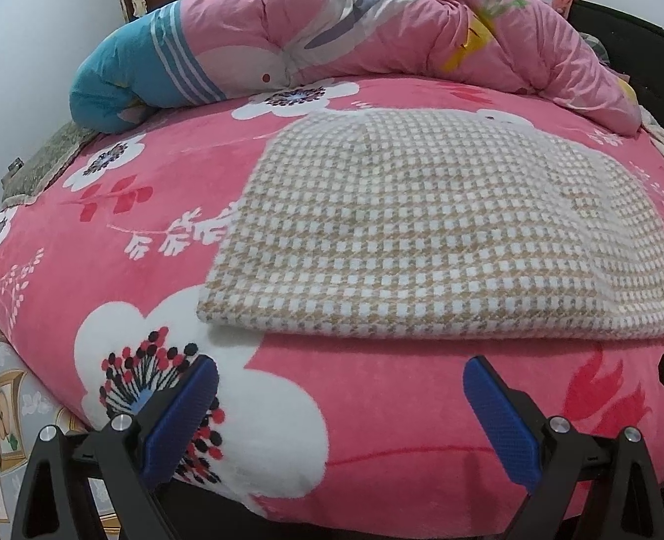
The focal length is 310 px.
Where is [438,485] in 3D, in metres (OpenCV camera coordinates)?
(0.065, 0.131, 0.142)

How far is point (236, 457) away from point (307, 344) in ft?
0.313

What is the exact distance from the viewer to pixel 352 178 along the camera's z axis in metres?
0.262

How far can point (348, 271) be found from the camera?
0.214 metres

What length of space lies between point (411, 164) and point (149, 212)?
315mm

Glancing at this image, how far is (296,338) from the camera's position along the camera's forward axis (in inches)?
8.16

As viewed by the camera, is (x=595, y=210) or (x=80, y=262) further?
(x=80, y=262)

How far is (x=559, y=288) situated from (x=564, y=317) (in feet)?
0.066

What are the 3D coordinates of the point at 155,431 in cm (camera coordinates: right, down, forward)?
(-4.7, 4.3, 6.3)

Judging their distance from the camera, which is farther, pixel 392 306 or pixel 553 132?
pixel 553 132

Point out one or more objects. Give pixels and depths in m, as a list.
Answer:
- pink flowered bed cover (386, 414): 0.170 m
- crumpled pink quilt (386, 32): 0.493 m
- beige-and-white checked garment (436, 240): 0.212 m

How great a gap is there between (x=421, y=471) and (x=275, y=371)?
0.116 metres

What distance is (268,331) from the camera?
0.202 meters

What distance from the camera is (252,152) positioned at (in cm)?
38.7

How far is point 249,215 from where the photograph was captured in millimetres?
239

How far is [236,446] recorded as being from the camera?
17.1cm

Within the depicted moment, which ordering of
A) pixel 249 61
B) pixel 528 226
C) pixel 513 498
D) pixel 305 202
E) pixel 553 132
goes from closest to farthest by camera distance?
pixel 513 498 < pixel 528 226 < pixel 305 202 < pixel 553 132 < pixel 249 61

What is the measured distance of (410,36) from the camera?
490 mm
